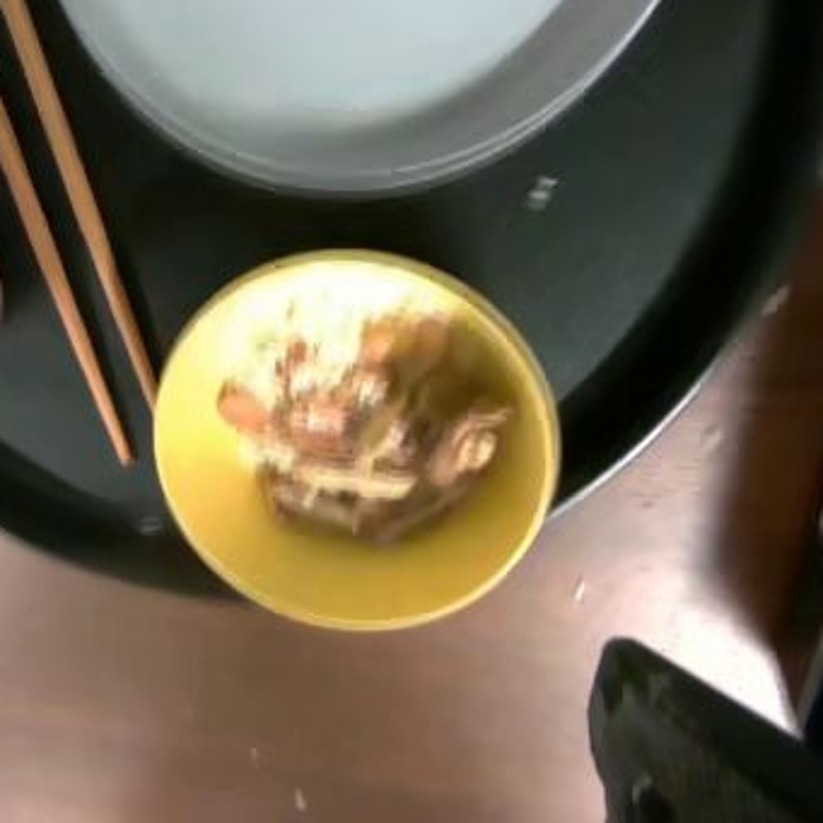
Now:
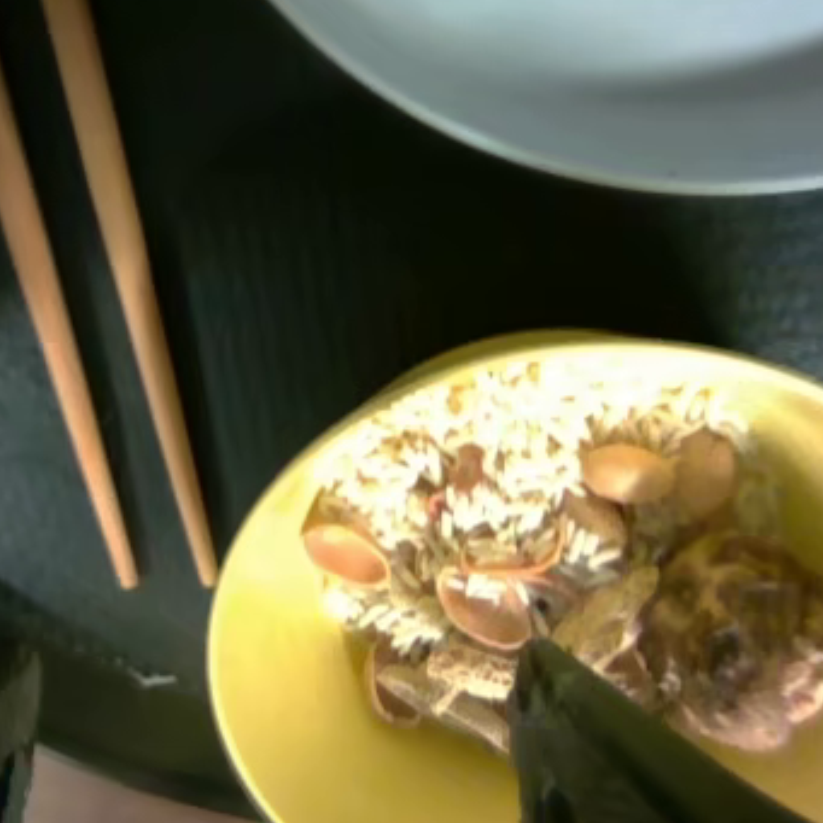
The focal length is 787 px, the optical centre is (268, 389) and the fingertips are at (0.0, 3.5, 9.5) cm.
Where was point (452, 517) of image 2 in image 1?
[294, 385]
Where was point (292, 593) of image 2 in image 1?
[210, 436]
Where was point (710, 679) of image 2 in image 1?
[419, 443]
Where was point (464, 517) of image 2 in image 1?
[300, 384]
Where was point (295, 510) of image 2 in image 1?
[209, 390]
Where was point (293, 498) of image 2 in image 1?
[201, 378]
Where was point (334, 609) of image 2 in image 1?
[244, 453]
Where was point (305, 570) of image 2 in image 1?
[223, 429]
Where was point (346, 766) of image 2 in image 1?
[265, 544]
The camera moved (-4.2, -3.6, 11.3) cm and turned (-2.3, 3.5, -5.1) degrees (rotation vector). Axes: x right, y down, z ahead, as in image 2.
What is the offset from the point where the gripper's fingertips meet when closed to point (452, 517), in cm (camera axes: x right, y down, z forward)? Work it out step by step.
In image 1: (294, 385)
Lens distortion: small
With the camera's turn undone = (294, 385) rotated by (2.3, -3.5, 5.1) degrees = (248, 354)
Parallax in x = 248 − 452 = -204 px
Pixels from centre = 248 − 268 = -20 px
Depth = (focal length × move right − pixels from centre × move ahead) / parallax = (787 × (-4.2) − (-20) × 11.3) / (-204) = (-3305.4 − (-226)) / (-204) = -3079.4 / (-204) = 15.1 cm
Right of the camera = (x − centre x) × depth / focal length = (452 − 268) × 15.1 / 787 = 3.5 cm
Down from the camera = (y − centre y) × depth / focal length = (517 − 389) × 15.1 / 787 = 2.5 cm
From the fingertips = (right, down, depth) − fingertips = (3.5, 2.5, 15.1) − (0.0, 3.5, 9.5) = (3.5, -1.0, 5.6) cm
If I closed now, would that point be between the fingertips? no
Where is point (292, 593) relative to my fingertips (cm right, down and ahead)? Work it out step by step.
In image 1: (210, 436)
Lens distortion: small
With the camera's turn undone = (210, 436) rotated by (2.3, -3.5, 5.1) degrees = (159, 397)
Parallax in y = 397 − 593 = -196 px
Pixels from centre = 397 − 389 = 8 px
Depth = (focal length × move down − pixels from centre × move ahead) / parallax = (787 × (-3.6) − 8 × 11.3) / (-196) = (-2833.2 − 90.4) / (-196) = -2923.6 / (-196) = 14.9 cm
Right of the camera = (x − centre x) × depth / focal length = (292 − 268) × 14.9 / 787 = 0.5 cm
Down from the camera = (y − centre y) × depth / focal length = (593 − 389) × 14.9 / 787 = 3.9 cm
From the fingertips = (right, down, depth) − fingertips = (0.5, 3.9, 14.9) − (0.0, 3.5, 9.5) = (0.5, 0.4, 5.4) cm
If I closed now, would that point be between the fingertips? no
